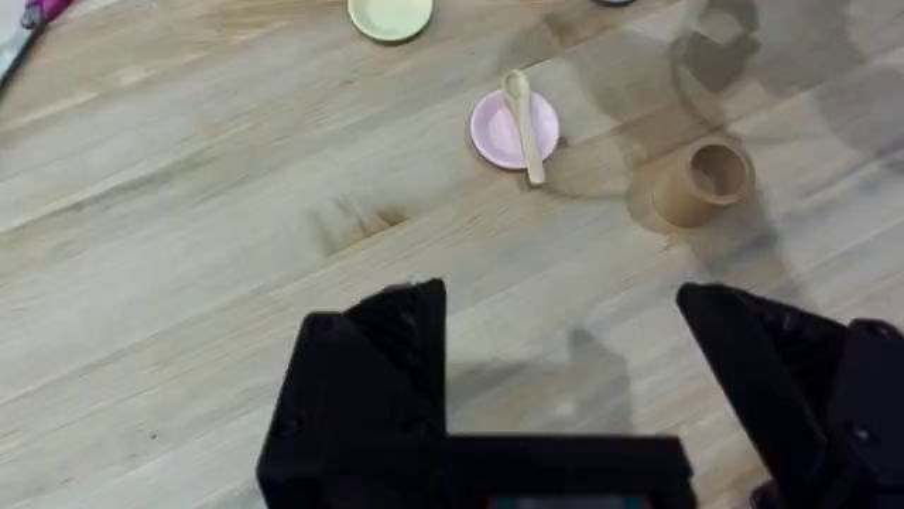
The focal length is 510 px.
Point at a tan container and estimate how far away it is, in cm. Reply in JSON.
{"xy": [701, 185], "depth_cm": 44.3}
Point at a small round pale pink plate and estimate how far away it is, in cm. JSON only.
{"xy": [495, 136], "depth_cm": 46.6}
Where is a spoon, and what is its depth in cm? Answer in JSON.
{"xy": [516, 85], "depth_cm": 46.4}
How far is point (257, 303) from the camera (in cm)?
42.7
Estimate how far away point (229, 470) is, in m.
0.395
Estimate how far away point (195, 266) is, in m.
0.433
